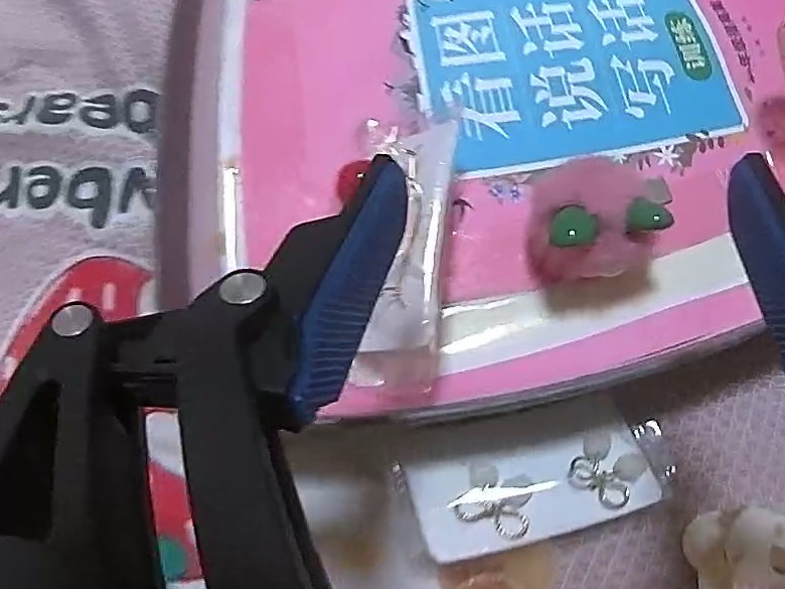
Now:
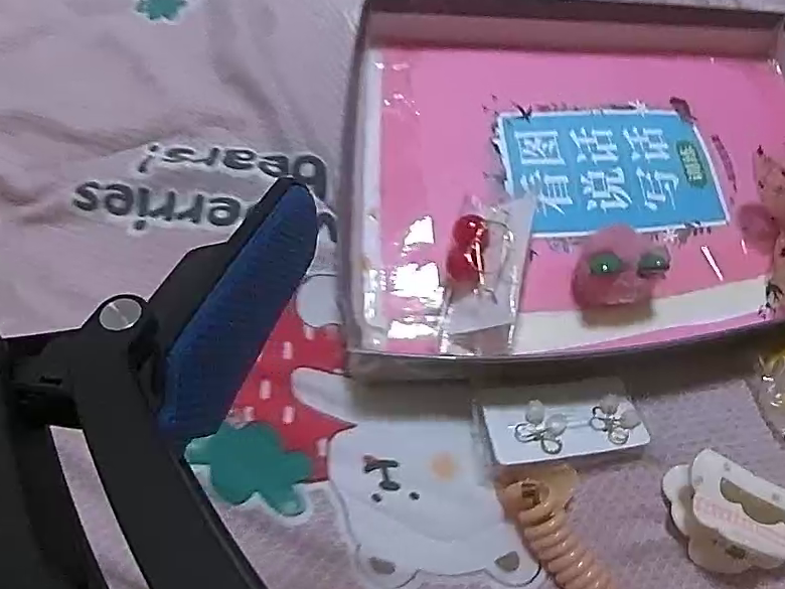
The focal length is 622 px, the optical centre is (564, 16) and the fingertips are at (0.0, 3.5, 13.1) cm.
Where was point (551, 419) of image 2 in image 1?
[508, 483]
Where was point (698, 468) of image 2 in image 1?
[739, 536]
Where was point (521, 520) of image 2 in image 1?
out of view
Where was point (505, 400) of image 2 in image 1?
[438, 452]
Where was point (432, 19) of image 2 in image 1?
out of view
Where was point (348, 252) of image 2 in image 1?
[183, 232]
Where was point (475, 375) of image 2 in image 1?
[388, 423]
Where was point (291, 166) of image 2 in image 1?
[120, 109]
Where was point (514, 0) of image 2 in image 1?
out of view
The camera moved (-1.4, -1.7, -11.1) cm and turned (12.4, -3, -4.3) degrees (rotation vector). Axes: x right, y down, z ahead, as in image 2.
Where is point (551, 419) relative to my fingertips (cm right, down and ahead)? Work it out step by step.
In image 1: (508, 483)
Lens distortion: large, but it mostly cancels out here
Corrected for the turn = (508, 483) rotated by (-12.4, 3, 4.3) degrees = (484, 729)
Shift in y = 729 − 419 = 310 px
Pixels from centre = 729 − 16 = 713 px
Depth = (focal length × move down − pixels from centre × move ahead) / shift = (622 × (-1.7) − 713 × (-11.1)) / 310 = (-1057.4 − (-7914.3)) / 310 = 6856.9 / 310 = 22.1 cm
Right of the camera ≈ -0.6 cm
Down from the camera ≈ 16.9 cm
Offset = (right, down, depth) − fingertips = (-0.6, 16.9, 22.1) − (0.0, 3.5, 13.1) = (-0.6, 13.4, 9.0) cm
Would the fingertips close on that exact spot? no
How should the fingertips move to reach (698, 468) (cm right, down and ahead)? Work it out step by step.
In image 1: (739, 536)
Lens distortion: too large to triangulate
Depth by eye ≈ 18.9 cm
Right of the camera ≈ 5.2 cm
Down from the camera ≈ 17.4 cm
Offset = (right, down, depth) − fingertips = (5.2, 17.4, 18.9) − (0.0, 3.5, 13.1) = (5.2, 13.9, 5.8) cm
Would the fingertips close on that exact spot? no
